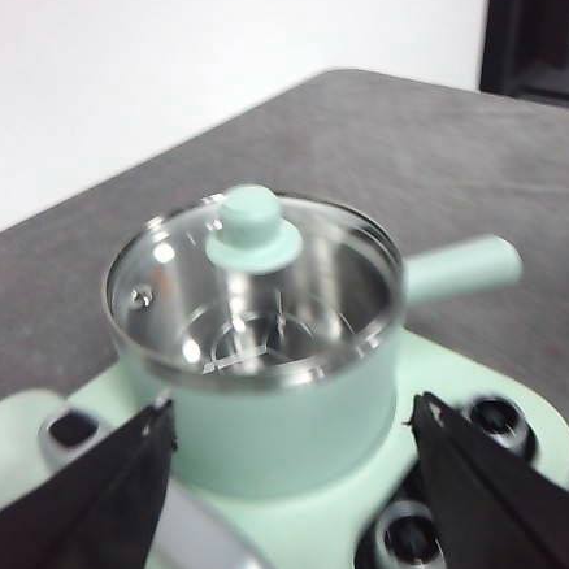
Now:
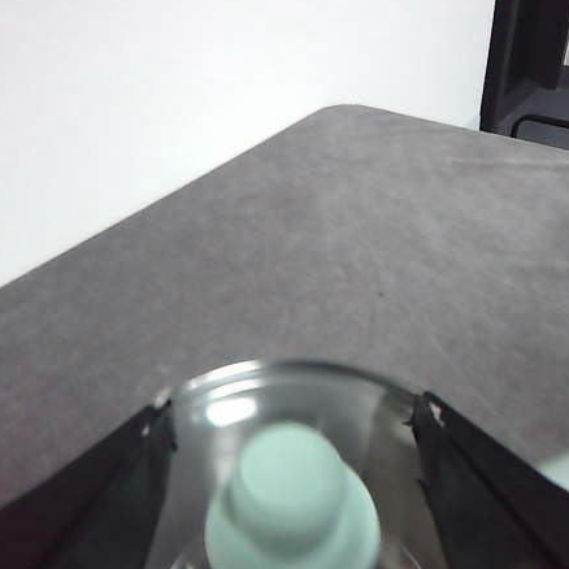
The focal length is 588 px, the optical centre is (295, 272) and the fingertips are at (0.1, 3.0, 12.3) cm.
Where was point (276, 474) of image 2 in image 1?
[243, 203]
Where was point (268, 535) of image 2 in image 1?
[236, 227]
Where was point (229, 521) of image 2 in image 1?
[219, 240]
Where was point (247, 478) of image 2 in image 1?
[228, 203]
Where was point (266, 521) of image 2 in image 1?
[236, 217]
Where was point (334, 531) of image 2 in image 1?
[274, 240]
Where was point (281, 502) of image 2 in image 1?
[244, 214]
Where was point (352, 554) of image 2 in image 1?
[283, 249]
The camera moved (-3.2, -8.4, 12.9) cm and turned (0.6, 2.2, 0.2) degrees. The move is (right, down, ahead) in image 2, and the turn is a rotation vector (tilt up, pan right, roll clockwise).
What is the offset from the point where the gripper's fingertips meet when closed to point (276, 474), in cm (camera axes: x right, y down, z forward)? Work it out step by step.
In image 1: (243, 203)
Lens distortion: small
Corrected for the turn = (243, 203) rotated by (-0.6, -2.2, -0.2) degrees = (220, 209)
Disparity in y = 209 − 474 = -265 px
Pixels from centre = 209 − 272 = -63 px
Depth = (focal length × move down − pixels from centre × move ahead) ÷ disparity = (588 × (-8.4) − (-63) × 12.9) ÷ (-265) = (-4939.2 − (-812.7)) ÷ (-265) = -4126.5 ÷ (-265) = 15.6 cm
Right of the camera = (x − centre x) × depth ÷ focal length = (276 − 295) × 15.6 ÷ 588 = -0.5 cm
Down from the camera = (y − centre y) × depth ÷ focal length = (474 − 272) × 15.6 ÷ 588 = 5.4 cm
Offset = (right, down, depth) − fingertips = (-0.5, 5.4, 15.6) − (0.1, 3.0, 12.3) = (-0.6, 2.4, 3.3) cm
Between the fingers? no
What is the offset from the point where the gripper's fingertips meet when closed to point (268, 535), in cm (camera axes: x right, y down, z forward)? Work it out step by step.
In image 1: (236, 227)
Lens distortion: small
Corrected for the turn = (236, 227) rotated by (-0.6, -2.2, -0.2) degrees = (213, 233)
Disparity in y = 233 − 535 = -302 px
Pixels from centre = 233 − 272 = -39 px
Depth = (focal length × move down − pixels from centre × move ahead) ÷ disparity = (588 × (-8.4) − (-39) × 12.9) ÷ (-302) = (-4939.2 − (-503.1)) ÷ (-302) = -4436.1 ÷ (-302) = 14.7 cm
Right of the camera = (x − centre x) × depth ÷ focal length = (268 − 295) × 14.7 ÷ 588 = -0.7 cm
Down from the camera = (y − centre y) × depth ÷ focal length = (535 − 272) × 14.7 ÷ 588 = 6.6 cm
Offset = (right, down, depth) − fingertips = (-0.7, 6.6, 14.7) − (0.1, 3.0, 12.3) = (-0.8, 3.6, 2.4) cm
Between the fingers? no
